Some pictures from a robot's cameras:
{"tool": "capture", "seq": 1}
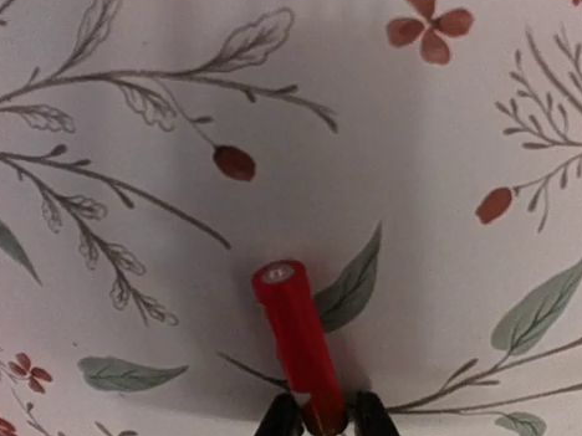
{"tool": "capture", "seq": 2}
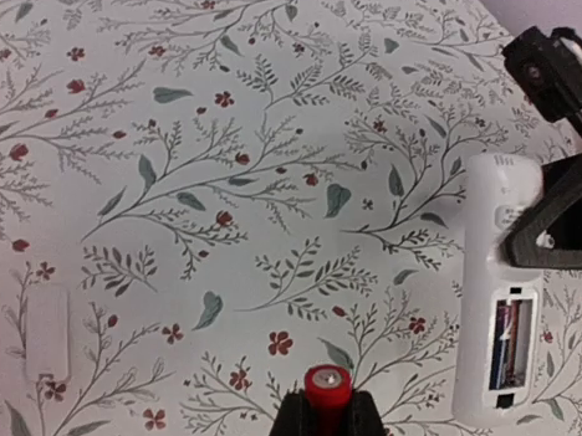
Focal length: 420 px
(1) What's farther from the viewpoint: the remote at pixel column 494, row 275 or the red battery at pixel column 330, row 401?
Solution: The remote, by depth.
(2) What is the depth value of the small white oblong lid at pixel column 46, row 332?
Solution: Close to 8.9 inches.
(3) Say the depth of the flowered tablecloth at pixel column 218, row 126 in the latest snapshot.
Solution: Roughly 12.9 inches.
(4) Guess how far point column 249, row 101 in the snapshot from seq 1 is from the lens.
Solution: 2.8 inches, roughly.
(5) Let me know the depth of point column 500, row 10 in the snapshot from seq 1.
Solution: It's roughly 2.4 inches from the lens.
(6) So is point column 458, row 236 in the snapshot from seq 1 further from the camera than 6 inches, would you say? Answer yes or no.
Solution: No.
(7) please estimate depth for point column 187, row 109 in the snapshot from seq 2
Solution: I'd estimate 12.9 inches.
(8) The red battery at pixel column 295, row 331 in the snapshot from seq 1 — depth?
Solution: That's 3.2 inches.
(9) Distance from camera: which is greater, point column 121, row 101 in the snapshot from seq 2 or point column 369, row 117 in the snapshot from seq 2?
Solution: Point column 369, row 117 in the snapshot from seq 2 is further away.
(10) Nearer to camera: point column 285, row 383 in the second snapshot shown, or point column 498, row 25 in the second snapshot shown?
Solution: Going with point column 285, row 383 in the second snapshot shown.
